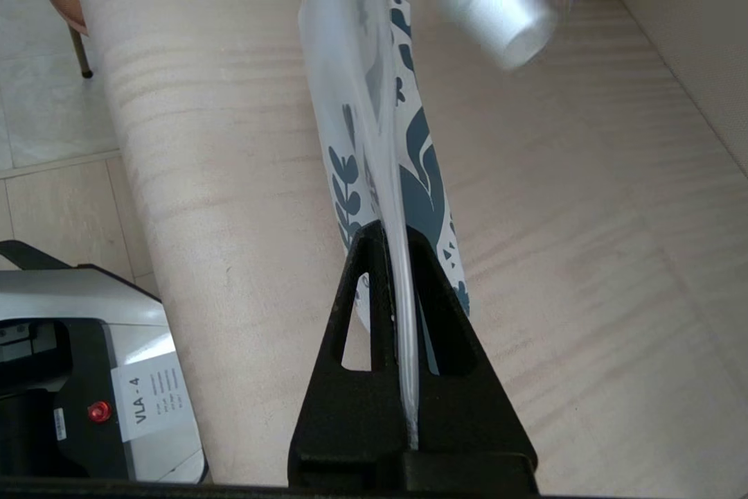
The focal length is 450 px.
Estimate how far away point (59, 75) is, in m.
1.117
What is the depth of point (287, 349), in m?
0.183
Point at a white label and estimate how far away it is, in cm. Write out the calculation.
Location: (149, 382)
Opposite edges: (139, 361), (158, 430)
Span in the image = √((158 − 139)² + (430 − 361)²) = 72 px
Physical span ≈ 10.3 cm
Depth = focal length × physical span ÷ span in the image = 450 × 10.3 ÷ 72 = 64.4 cm
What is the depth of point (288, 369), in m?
0.179
